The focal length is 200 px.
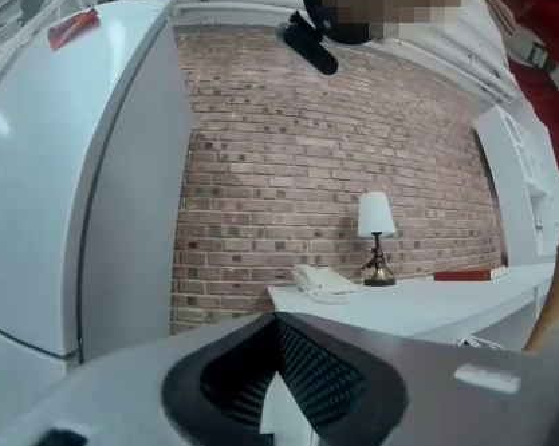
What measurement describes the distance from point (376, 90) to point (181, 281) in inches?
63.08

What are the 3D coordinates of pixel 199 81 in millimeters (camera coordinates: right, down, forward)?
(-452, -817, 960)

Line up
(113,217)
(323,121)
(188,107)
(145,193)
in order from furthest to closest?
(323,121) → (188,107) → (145,193) → (113,217)

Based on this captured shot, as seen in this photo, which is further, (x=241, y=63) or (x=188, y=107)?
(x=241, y=63)

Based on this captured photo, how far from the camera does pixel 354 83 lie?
3.720 feet

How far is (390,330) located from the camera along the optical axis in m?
0.27

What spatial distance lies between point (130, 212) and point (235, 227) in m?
0.47

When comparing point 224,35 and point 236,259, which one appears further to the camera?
point 224,35

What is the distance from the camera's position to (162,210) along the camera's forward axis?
58.9cm

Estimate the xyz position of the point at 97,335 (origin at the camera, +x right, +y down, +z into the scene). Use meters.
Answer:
(-0.318, 0.203, 0.253)

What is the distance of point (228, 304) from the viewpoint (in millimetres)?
773

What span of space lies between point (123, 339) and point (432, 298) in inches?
29.07

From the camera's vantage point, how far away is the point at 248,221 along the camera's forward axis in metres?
0.85

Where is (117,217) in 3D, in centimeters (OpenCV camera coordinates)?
(-32.6, -0.9, 33.8)

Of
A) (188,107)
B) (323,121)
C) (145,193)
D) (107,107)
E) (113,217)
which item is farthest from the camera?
(323,121)

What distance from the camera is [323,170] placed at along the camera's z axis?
95.8 cm

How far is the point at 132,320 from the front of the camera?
1.267 ft

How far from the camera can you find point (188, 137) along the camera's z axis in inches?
31.16

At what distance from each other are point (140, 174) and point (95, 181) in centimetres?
16.9

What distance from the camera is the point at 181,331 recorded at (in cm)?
71.5

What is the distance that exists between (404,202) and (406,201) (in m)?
0.02

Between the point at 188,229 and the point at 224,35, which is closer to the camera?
the point at 188,229

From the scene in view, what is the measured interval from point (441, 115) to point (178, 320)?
2144mm
